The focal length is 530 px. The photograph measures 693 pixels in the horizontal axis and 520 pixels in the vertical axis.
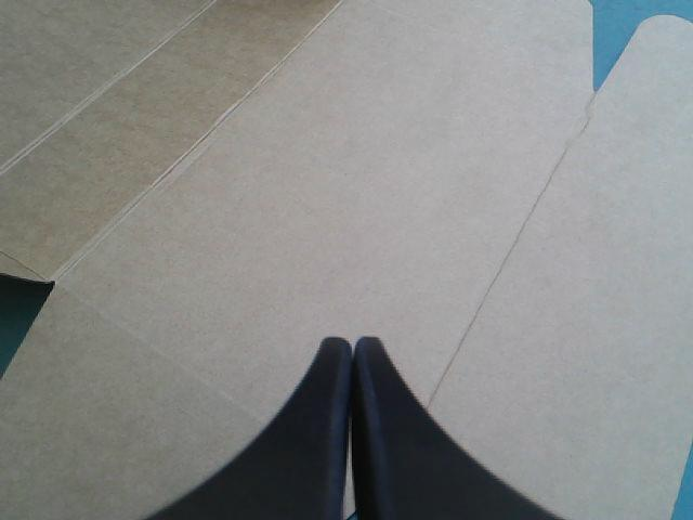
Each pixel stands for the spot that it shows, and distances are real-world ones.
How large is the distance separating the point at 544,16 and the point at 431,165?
161 millimetres

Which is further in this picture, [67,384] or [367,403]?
[67,384]

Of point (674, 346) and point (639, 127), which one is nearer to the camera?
point (674, 346)

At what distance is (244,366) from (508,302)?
5.11 inches

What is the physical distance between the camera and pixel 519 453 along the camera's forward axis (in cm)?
22.4

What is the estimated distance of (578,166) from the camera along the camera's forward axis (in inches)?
12.07

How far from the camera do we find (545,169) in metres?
0.306

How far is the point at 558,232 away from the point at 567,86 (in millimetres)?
114

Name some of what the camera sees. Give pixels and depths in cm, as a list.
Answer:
- flat box (326, 195): 30.0 cm

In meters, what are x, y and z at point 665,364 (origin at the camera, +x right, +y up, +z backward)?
(0.143, -0.058, -0.242)

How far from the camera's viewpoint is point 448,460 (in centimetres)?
7.3

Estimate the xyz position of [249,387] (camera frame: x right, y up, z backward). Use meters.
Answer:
(-0.043, -0.069, -0.242)

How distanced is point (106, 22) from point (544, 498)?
0.404 meters

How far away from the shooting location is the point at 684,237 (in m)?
0.278

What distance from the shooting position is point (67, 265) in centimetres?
28.0

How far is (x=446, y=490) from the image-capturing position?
66 mm

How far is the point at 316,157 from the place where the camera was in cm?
31.6
